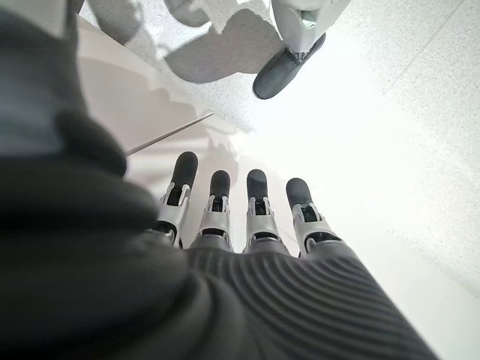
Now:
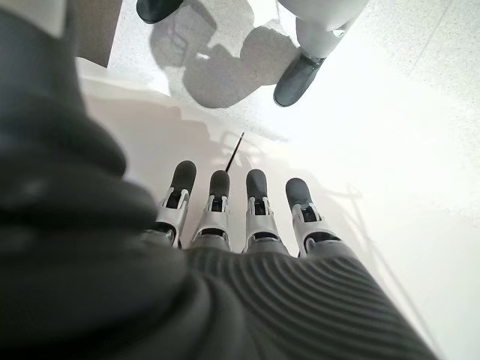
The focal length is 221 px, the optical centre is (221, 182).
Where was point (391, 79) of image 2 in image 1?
[366, 95]
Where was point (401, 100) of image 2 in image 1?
[372, 117]
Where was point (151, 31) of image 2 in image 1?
out of view
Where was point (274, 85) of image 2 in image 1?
[254, 74]
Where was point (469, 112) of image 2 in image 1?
[432, 142]
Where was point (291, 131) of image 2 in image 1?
[263, 126]
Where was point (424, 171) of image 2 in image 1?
[379, 190]
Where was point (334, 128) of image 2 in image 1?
[305, 132]
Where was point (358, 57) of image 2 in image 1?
[341, 65]
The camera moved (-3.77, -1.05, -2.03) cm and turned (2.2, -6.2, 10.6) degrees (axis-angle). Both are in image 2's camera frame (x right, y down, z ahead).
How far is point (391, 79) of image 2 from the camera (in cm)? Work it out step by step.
In image 1: (366, 95)
Lens distortion: small
Corrected for the turn = (366, 95) rotated by (-2.2, 6.2, -10.6) degrees = (380, 70)
Parallax in x = 380 − 391 = -11 px
Pixels from centre = 380 − 221 = 159 px
Depth = (focal length × move right − pixels from centre × move ahead) ÷ parallax = (221 × (-3.77) − 159 × (-2.03)) ÷ (-11) = (-833.17 − (-322.77)) ÷ (-11) = -510.4 ÷ (-11) = 46.4 cm
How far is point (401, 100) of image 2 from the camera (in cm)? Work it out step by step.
In image 1: (372, 117)
Lens distortion: small
Corrected for the turn = (372, 117) rotated by (-2.2, 6.2, -10.6) degrees = (392, 91)
Parallax in x = 392 − 401 = -9 px, too small to triangulate
Depth by eye ≈ 48.2 cm
